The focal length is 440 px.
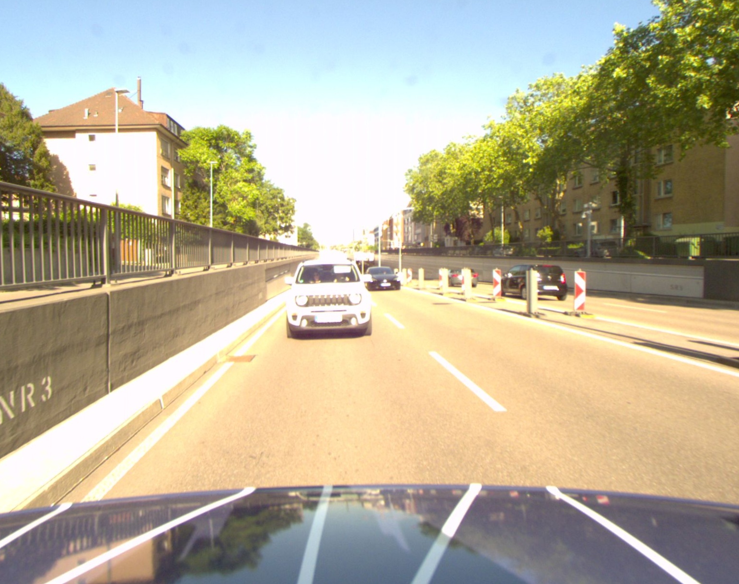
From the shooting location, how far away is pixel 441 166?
6669cm

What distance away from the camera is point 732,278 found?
16724mm

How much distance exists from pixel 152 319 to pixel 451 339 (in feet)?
19.6

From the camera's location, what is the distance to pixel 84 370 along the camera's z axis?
411cm

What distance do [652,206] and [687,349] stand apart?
38.1 metres

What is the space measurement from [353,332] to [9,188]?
3522 cm

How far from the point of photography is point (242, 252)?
1360 cm

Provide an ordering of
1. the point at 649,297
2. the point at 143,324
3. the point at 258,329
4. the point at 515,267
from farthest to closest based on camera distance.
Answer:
the point at 515,267, the point at 649,297, the point at 258,329, the point at 143,324

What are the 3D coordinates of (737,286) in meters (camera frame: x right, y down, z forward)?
(12.64, -0.27, 16.54)

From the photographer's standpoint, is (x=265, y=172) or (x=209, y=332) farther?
(x=265, y=172)

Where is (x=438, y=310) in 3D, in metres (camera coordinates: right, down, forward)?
(2.15, 0.58, 14.75)

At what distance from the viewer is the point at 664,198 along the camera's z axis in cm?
3872

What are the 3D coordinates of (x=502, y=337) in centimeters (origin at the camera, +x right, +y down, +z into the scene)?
(269, 93, 946)

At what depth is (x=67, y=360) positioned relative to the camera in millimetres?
3803

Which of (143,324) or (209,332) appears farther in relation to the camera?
(209,332)

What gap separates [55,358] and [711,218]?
4172 cm

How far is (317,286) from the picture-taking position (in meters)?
10.7

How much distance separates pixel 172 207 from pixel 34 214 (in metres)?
42.6

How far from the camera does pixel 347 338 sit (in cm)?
977

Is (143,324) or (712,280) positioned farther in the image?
(712,280)

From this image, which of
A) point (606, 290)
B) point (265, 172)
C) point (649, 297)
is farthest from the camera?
point (265, 172)

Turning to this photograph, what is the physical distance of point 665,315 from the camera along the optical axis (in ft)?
45.9

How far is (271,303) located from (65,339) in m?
13.7
